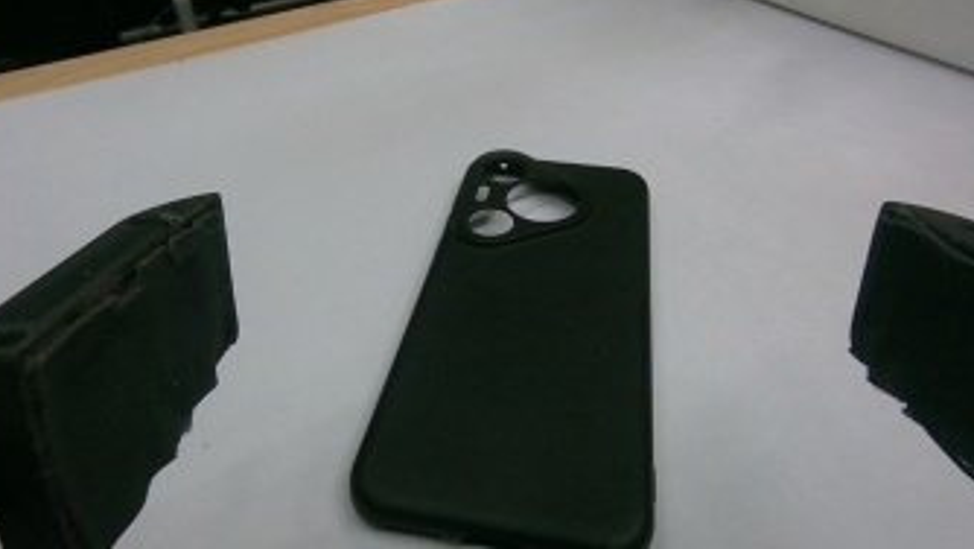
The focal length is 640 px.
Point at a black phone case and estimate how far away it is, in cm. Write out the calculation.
Position in the image: (523, 343)
Endpoints: (400, 348), (648, 348)
Span in the image = 648 - 400 = 248 px
Real span ≈ 7.6 cm
Depth = focal length · real span / span in the image = 640 · 7.6 / 248 = 19.6 cm
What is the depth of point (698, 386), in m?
0.195
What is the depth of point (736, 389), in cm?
19.4
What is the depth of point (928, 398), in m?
0.077
